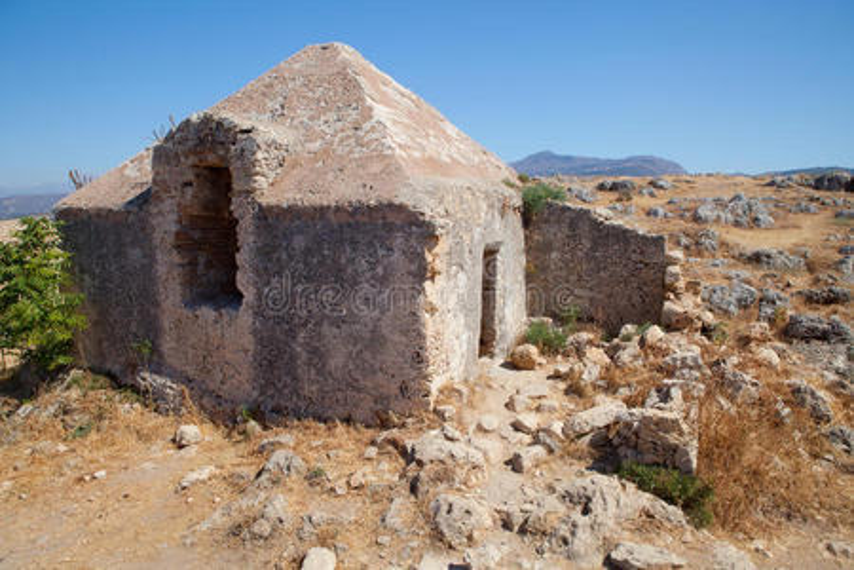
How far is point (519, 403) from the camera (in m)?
5.312
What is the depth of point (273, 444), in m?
4.918
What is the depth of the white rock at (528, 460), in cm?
434.8
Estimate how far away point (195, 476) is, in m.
4.707
